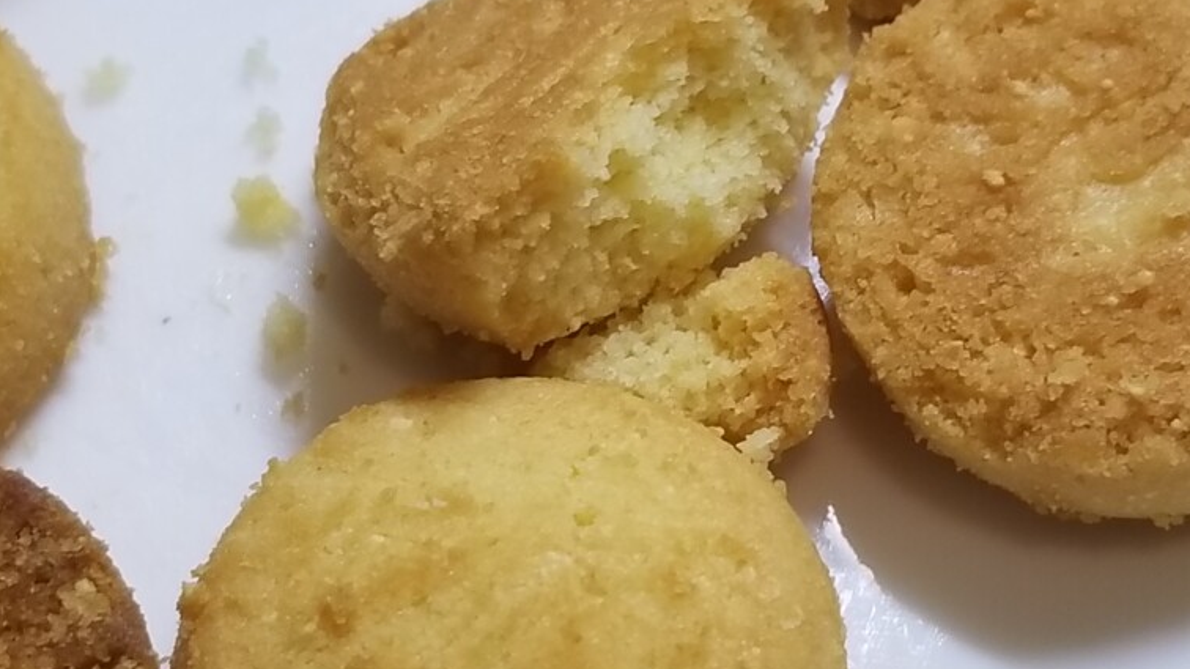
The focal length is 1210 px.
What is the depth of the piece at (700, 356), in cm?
9.8
